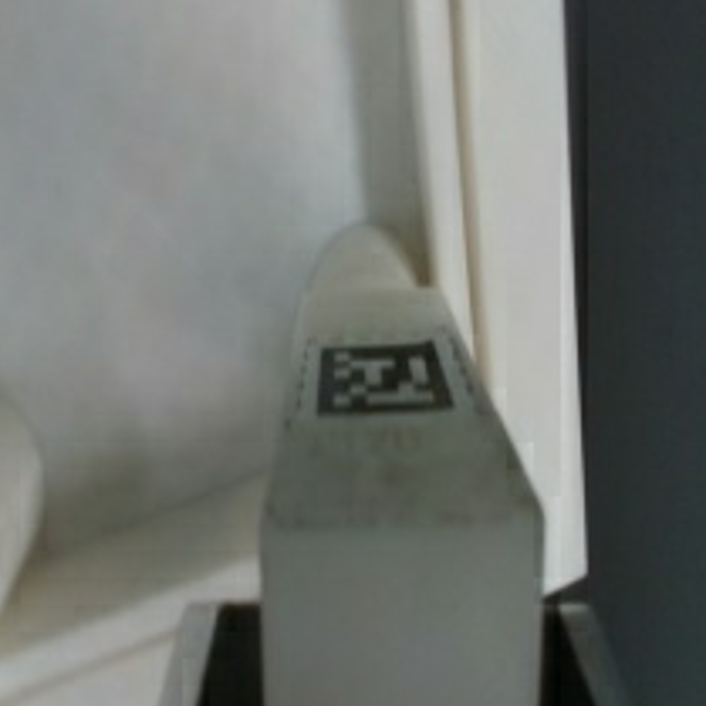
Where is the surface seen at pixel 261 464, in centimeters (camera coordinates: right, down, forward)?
(-2.8, 1.9, 16.2)

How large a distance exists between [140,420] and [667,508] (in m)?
0.166

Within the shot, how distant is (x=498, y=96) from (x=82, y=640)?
5.12 inches

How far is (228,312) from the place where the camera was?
15.2cm

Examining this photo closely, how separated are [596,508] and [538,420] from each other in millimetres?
53

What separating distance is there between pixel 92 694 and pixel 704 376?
186 millimetres

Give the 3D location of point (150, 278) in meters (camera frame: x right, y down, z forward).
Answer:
(-0.057, -0.012, 0.149)

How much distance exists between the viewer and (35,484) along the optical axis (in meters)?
0.155

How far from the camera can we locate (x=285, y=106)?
141 millimetres

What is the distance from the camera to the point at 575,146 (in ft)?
0.487

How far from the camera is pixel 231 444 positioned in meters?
0.160

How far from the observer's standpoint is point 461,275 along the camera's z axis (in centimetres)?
12.5

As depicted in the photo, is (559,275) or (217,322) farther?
(217,322)

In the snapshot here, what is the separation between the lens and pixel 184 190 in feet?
0.474

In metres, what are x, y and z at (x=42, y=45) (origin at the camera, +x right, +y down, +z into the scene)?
(-0.079, -0.044, 0.135)

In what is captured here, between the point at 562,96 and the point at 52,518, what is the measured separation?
157 mm

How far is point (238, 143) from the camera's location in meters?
0.142

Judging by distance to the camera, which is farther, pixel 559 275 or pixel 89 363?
pixel 89 363

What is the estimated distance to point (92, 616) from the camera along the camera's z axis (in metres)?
0.143

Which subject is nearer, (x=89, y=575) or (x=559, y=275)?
(x=559, y=275)

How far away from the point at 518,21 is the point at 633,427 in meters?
0.091
